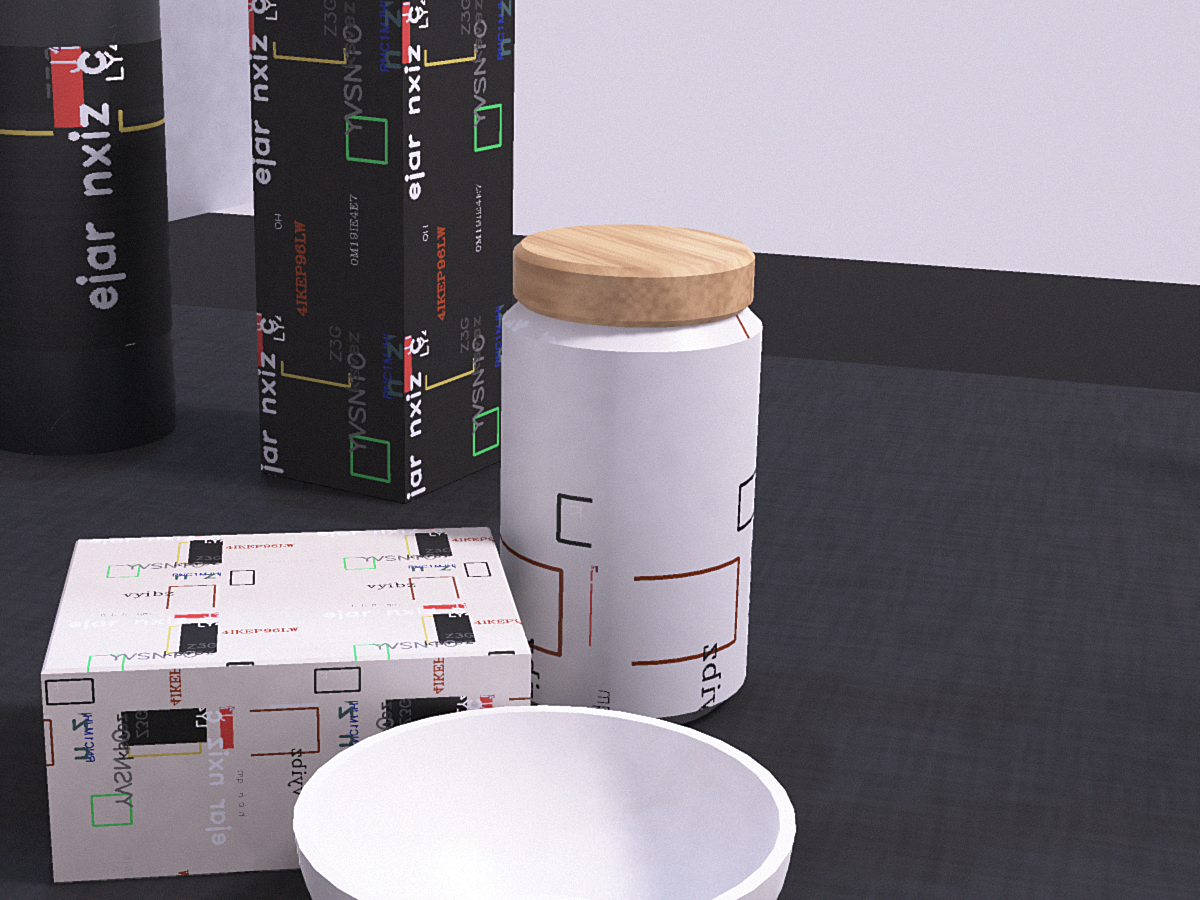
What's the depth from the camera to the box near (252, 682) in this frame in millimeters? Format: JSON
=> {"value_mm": 430}
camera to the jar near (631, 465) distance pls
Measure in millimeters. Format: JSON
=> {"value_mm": 493}
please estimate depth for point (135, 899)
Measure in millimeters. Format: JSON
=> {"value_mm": 431}
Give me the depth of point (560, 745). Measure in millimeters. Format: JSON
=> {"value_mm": 440}
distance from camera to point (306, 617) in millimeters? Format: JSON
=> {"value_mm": 454}
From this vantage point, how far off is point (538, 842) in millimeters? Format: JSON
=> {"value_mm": 435}
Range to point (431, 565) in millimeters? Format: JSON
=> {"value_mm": 488}
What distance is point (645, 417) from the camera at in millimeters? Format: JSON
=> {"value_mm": 489}
